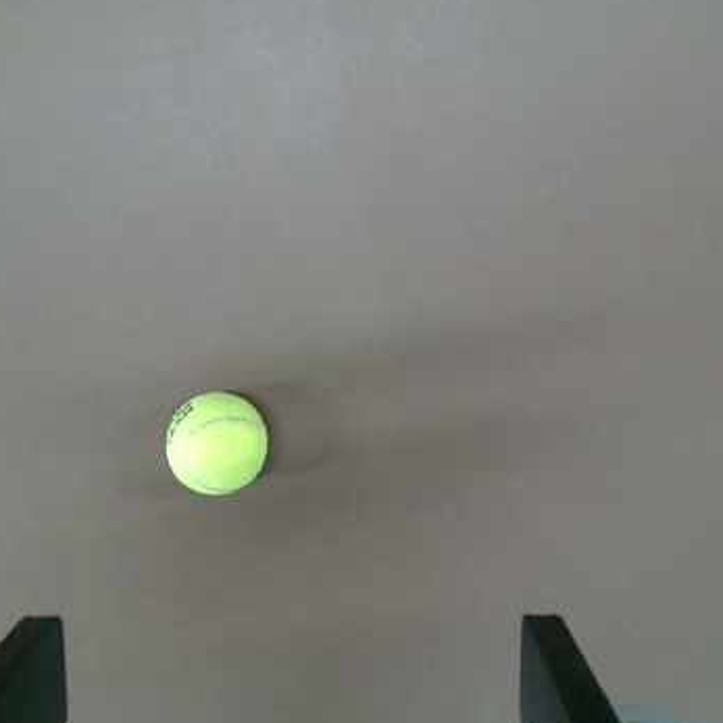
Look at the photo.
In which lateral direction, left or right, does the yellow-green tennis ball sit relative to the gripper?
left
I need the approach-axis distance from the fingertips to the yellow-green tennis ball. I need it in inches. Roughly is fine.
13
